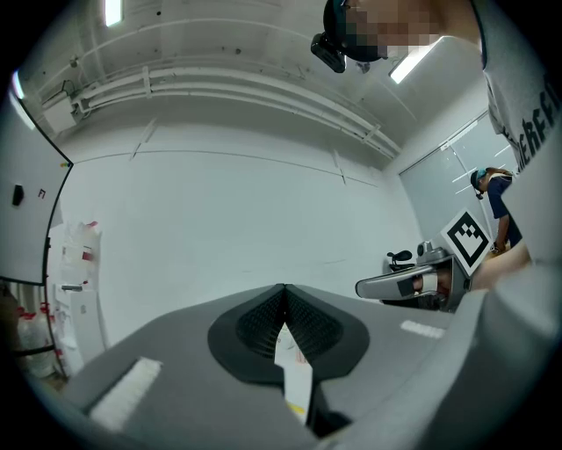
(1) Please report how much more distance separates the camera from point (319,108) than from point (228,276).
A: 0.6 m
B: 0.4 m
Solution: B
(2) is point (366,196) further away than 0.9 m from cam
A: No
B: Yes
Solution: B
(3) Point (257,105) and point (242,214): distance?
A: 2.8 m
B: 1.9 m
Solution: B
